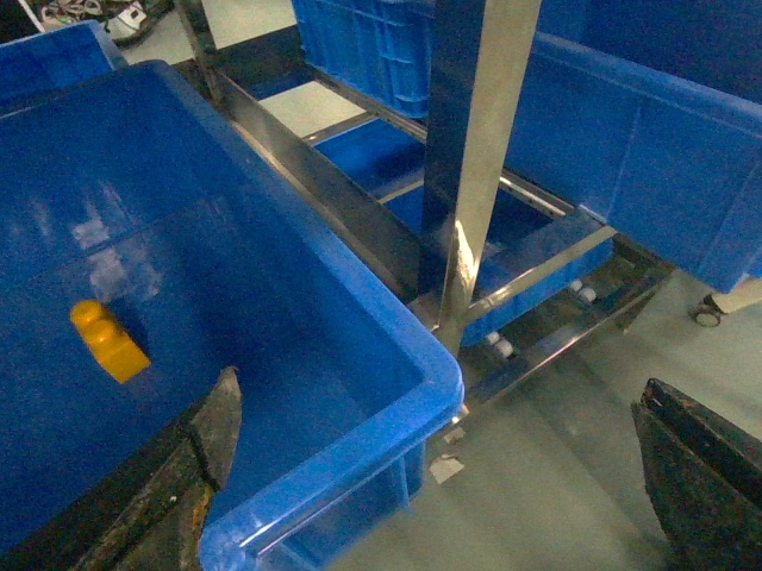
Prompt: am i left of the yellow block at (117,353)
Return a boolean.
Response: false

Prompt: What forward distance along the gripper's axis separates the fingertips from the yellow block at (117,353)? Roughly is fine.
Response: 10 inches

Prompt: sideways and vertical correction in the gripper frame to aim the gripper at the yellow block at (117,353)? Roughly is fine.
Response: left: 10 inches; down: 7 inches

